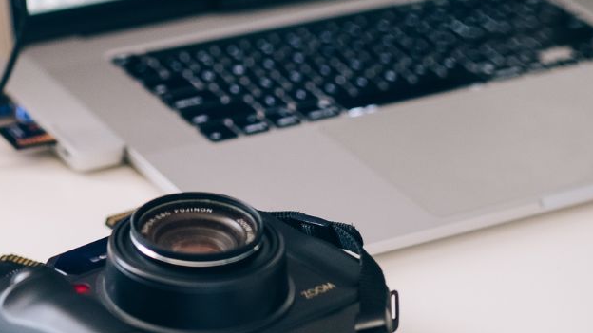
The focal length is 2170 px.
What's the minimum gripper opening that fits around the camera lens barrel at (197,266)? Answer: 6.1cm
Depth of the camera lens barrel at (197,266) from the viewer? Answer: 72.1cm
